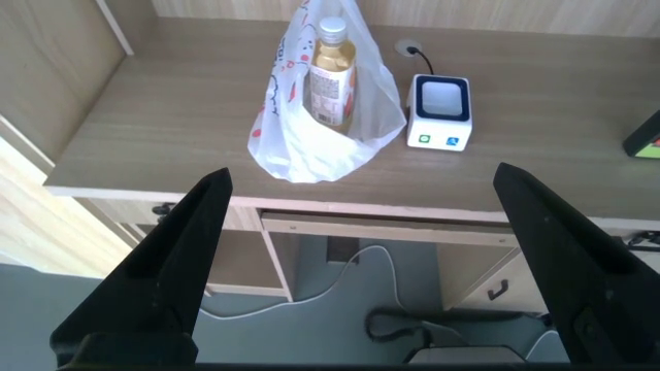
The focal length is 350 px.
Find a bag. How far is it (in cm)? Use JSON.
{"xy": [301, 150], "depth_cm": 47.5}
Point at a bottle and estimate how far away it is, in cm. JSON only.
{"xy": [333, 62], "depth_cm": 48.4}
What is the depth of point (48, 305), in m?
1.16
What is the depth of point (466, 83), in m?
0.56
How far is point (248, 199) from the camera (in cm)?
52.1
